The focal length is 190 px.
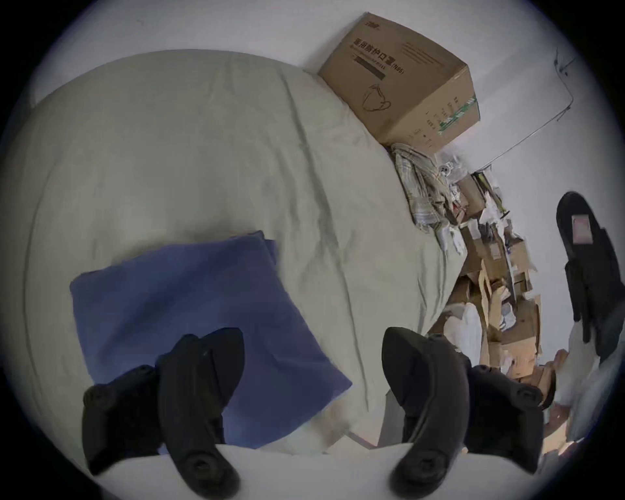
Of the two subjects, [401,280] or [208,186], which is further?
[401,280]

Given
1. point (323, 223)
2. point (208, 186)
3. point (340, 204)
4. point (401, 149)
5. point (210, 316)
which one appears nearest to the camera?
point (210, 316)

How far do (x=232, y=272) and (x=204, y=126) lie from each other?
25.3cm

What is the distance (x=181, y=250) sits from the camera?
0.491 feet

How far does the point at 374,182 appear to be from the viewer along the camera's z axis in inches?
16.69

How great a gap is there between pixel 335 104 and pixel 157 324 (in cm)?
78.0

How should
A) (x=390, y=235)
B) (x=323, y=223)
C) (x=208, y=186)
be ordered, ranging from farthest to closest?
(x=390, y=235) → (x=323, y=223) → (x=208, y=186)

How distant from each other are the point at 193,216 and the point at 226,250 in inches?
2.36

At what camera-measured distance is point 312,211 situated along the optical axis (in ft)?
0.902

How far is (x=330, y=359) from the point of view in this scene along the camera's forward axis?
0.658 ft

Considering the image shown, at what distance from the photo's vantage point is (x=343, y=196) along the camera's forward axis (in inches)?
12.98

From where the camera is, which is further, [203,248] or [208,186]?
[208,186]

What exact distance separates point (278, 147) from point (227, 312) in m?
0.274

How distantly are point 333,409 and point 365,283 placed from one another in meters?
0.191

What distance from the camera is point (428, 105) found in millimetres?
440

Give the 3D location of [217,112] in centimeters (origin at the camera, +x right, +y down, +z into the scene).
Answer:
(-17.5, -25.6, 24.9)

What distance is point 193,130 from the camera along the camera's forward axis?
0.211 m

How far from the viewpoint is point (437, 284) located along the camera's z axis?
414 mm

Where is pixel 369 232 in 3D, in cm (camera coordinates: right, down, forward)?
(10.6, -3.4, 33.3)

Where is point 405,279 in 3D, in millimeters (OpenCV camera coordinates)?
(186, 58, 342)

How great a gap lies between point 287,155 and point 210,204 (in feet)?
0.551

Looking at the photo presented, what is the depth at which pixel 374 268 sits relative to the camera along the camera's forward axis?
304mm

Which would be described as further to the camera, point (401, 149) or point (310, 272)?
point (401, 149)
